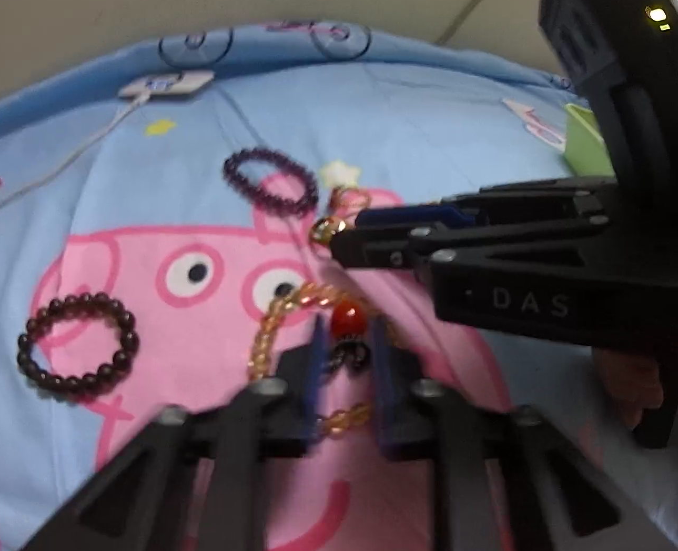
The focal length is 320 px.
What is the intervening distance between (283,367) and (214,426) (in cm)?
2.8

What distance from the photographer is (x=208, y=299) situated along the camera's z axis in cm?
13.6

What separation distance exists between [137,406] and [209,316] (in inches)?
2.01

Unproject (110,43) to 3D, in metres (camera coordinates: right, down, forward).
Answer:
(-0.248, -0.239, 0.212)

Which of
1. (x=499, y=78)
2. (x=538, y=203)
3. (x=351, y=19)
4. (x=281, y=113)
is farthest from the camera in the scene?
(x=499, y=78)

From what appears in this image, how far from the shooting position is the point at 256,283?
0.470 feet

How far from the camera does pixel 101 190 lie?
0.16 metres

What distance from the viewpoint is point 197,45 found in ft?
0.80

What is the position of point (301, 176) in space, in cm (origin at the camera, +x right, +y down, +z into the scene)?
(-2.3, -5.9, 18.7)

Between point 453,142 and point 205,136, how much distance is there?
196 millimetres

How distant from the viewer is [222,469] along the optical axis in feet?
0.18

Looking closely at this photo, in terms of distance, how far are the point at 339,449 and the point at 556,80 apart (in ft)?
2.04

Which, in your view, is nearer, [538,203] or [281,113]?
[538,203]

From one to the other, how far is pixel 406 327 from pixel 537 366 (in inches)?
2.75

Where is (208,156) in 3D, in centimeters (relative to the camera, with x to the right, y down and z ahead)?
(-8.8, -7.8, 19.4)

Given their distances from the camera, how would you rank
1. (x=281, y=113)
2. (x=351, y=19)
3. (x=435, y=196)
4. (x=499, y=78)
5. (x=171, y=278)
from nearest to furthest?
(x=171, y=278)
(x=435, y=196)
(x=281, y=113)
(x=351, y=19)
(x=499, y=78)

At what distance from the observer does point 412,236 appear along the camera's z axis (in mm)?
101

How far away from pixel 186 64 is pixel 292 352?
1.049 feet

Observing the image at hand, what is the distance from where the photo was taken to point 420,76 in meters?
0.31

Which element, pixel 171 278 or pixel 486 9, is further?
pixel 486 9

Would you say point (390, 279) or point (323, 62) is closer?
point (390, 279)

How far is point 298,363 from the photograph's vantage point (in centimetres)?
9.5

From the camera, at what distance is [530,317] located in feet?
0.21
